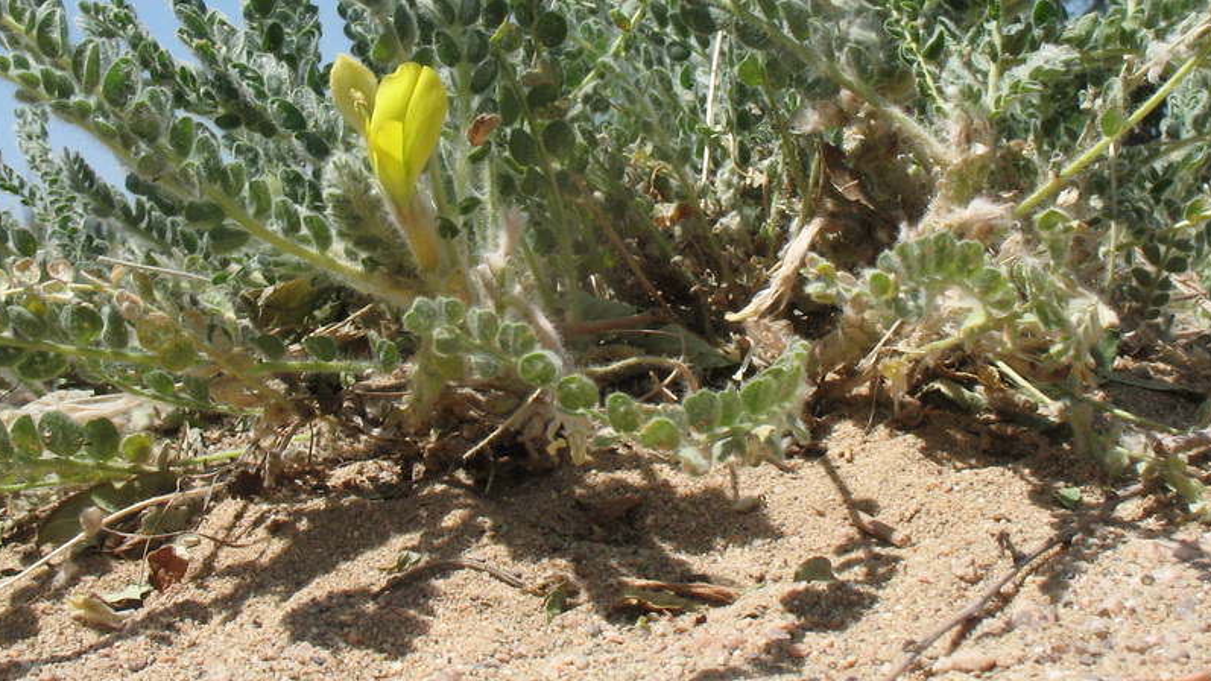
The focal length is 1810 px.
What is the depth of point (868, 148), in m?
0.338
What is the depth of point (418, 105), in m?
0.268
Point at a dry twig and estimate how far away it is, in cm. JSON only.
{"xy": [976, 602], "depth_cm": 26.5}
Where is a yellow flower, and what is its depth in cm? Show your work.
Location: (392, 119)
Opposite edges: (350, 55), (414, 204)
Size in the image = √((414 − 350)² + (204 − 55)²) = 162 px
Real size ≈ 2.4 cm
Distance = focal length × real size / size in the image = 1810 × 2.4 / 162 = 26.8 cm
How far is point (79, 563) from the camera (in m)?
0.320
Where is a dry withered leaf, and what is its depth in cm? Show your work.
Location: (678, 592)
Opposite edges: (620, 584), (736, 596)
Size in the image = √((736 − 620)² + (596 − 584)²) = 117 px
Real size ≈ 1.8 cm
Distance = focal length × real size / size in the image = 1810 × 1.8 / 117 = 27.8 cm
